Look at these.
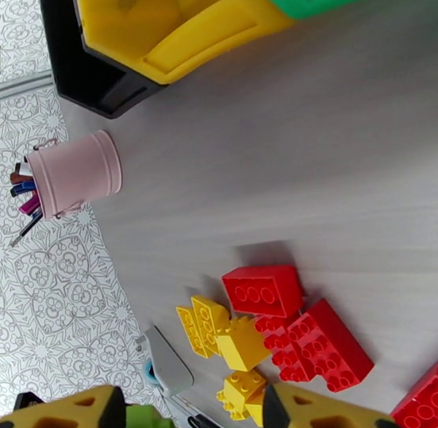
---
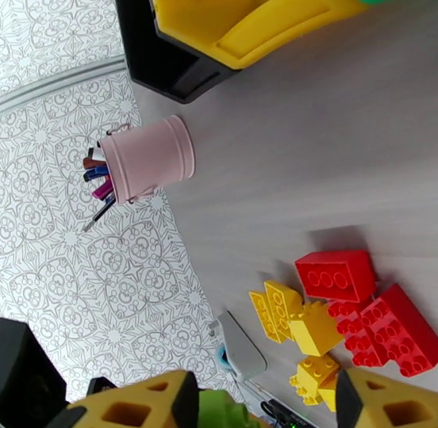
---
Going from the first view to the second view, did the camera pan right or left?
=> Left.
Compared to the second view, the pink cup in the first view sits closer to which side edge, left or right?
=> Left.
